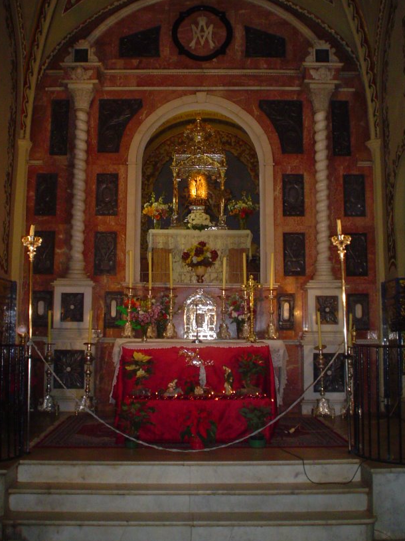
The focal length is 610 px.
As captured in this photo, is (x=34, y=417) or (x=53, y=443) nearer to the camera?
(x=53, y=443)

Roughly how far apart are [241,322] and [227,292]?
40.7 inches

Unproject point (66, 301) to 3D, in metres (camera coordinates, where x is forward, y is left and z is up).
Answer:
(9.73, 2.19, -0.49)

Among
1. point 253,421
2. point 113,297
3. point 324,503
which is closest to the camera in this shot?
point 324,503

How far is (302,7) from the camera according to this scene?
1050cm

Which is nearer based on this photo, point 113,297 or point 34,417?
point 34,417

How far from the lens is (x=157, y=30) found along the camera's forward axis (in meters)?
10.7

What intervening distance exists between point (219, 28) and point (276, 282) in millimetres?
4635

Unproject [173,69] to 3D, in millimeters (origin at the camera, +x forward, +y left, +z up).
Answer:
(10465, 504, 3504)

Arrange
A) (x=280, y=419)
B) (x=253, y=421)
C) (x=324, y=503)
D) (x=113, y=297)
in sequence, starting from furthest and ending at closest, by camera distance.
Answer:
(x=113, y=297)
(x=280, y=419)
(x=253, y=421)
(x=324, y=503)

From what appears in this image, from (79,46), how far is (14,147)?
2123 mm

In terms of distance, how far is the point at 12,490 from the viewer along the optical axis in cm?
520

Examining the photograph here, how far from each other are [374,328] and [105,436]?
4.91m

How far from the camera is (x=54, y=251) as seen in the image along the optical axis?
1010 centimetres

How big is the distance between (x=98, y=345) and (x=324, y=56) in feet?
20.3

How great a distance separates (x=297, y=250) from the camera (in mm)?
10138

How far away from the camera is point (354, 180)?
10.2 metres

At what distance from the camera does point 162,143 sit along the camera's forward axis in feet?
44.9

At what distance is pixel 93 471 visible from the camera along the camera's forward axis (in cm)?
554

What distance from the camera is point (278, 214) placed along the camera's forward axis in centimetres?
1021

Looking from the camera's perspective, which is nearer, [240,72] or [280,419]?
[280,419]

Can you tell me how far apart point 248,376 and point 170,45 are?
6429 millimetres

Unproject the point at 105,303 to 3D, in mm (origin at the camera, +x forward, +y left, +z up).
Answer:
(9948, 1583, -537)
